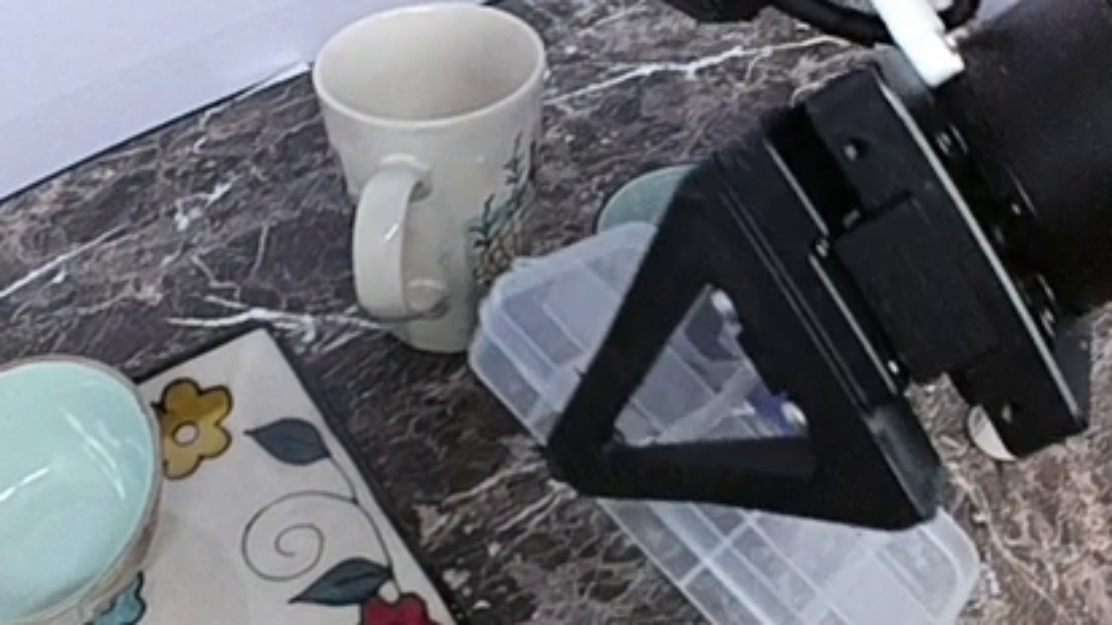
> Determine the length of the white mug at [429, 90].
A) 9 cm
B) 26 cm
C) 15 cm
C
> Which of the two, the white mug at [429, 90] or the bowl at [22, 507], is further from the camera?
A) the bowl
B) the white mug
B
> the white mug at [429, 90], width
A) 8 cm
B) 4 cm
A
